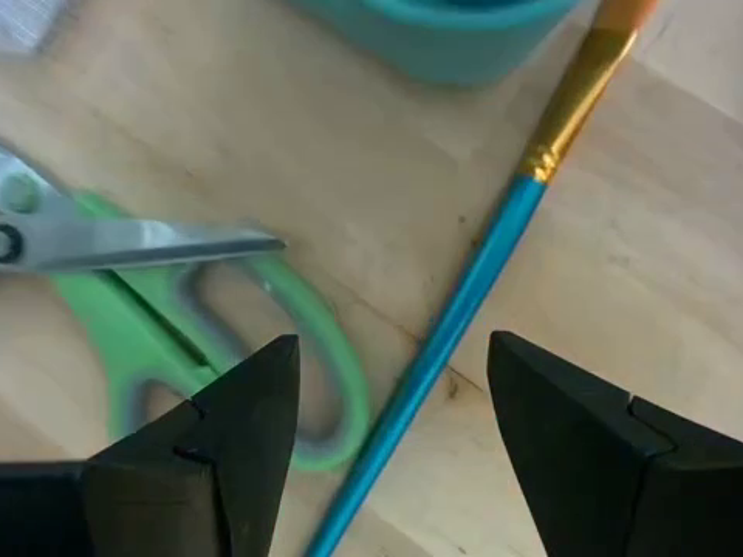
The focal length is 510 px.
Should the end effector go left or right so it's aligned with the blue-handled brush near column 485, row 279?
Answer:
My answer: right.
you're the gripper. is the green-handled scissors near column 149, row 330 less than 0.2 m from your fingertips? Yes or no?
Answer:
Yes
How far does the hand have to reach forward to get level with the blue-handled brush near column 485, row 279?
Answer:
0.022 m along the approach axis.
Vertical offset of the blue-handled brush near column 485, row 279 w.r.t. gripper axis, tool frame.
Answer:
0.010 m up in the tool frame.
